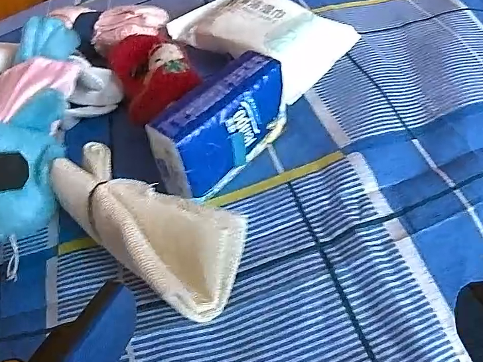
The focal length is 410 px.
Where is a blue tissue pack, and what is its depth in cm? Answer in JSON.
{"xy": [202, 140], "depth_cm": 17.9}
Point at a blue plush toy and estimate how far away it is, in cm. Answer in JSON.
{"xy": [3, 215], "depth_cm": 16.7}
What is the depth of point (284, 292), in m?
0.172
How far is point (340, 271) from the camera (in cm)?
17.6
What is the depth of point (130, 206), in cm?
16.2
